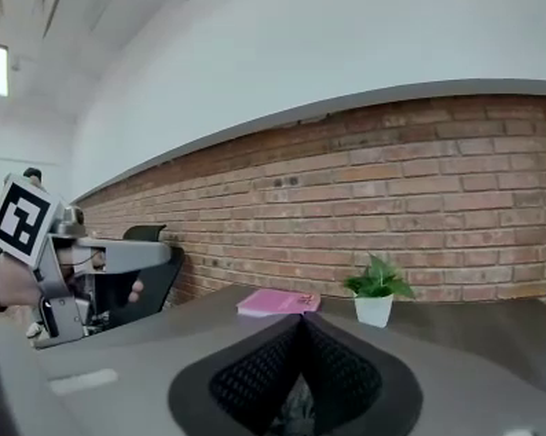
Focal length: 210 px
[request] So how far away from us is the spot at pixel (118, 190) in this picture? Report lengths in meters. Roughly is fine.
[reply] Close to 1.76 meters.
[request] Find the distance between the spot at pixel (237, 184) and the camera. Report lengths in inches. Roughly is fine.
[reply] 37 inches or so.
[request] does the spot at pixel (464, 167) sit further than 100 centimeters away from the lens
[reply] No.
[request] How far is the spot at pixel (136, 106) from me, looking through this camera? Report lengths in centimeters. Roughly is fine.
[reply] The spot at pixel (136, 106) sits about 129 centimeters away.
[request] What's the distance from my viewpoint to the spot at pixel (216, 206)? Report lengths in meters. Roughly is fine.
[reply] 1.00 meters.
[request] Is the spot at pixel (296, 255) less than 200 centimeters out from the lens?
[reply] Yes.
